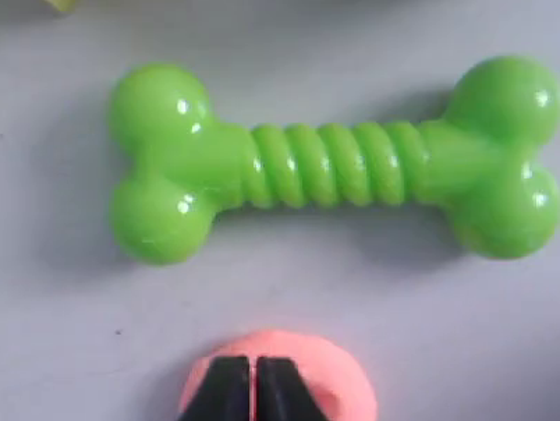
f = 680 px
depth at the surface at <162, 145> ... 19.0 centimeters
the surface at <410, 78> depth (from camera) ... 21.9 centimeters
the surface at <166, 410>–the surface at <378, 343> distance ... 7.2 centimeters
camera-to-surface at <378, 343> distance ... 22.2 centimeters
